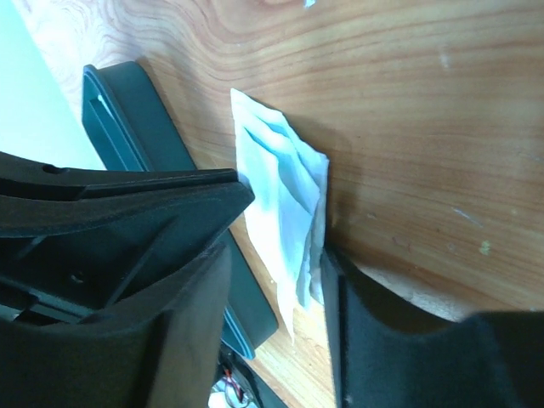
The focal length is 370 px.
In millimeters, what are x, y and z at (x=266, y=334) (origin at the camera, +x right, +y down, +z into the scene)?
(-3, 90, 253)

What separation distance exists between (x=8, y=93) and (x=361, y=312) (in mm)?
667

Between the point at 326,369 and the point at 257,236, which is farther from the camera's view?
the point at 326,369

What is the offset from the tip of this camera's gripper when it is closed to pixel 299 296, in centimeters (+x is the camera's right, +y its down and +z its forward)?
(1.2, 2.5, 2.4)

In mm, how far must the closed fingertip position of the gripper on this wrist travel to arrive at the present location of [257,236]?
36

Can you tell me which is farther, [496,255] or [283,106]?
[283,106]

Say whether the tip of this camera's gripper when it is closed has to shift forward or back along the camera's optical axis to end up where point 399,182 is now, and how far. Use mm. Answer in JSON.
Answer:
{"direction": "back", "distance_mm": 49}

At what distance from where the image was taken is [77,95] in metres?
0.46

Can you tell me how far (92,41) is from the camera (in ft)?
0.93

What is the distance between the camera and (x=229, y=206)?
0.17 metres

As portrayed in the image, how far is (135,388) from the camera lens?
0.07 meters

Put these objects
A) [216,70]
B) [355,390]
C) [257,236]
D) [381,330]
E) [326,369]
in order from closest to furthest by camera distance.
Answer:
1. [381,330]
2. [355,390]
3. [216,70]
4. [257,236]
5. [326,369]

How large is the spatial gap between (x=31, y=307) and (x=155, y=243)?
0.159ft

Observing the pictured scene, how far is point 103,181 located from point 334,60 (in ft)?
0.35

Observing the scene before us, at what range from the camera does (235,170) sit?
18.5 cm

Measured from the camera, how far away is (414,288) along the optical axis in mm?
118

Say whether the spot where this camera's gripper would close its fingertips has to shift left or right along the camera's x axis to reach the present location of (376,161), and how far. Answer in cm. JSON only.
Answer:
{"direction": "right", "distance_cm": 2.9}

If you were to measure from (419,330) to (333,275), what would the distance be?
5.6 cm

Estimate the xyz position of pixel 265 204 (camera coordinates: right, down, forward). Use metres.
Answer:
(-0.003, 0.000, 0.161)

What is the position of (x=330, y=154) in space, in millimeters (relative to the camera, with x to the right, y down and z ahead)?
(19, -16, 119)

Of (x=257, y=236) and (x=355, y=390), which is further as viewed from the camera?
(x=257, y=236)

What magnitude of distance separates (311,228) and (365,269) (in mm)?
25

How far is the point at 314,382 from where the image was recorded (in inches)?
10.02

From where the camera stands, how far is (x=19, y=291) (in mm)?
132

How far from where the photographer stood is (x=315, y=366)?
238 mm

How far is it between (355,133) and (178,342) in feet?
0.24

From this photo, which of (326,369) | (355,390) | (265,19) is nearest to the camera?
(355,390)
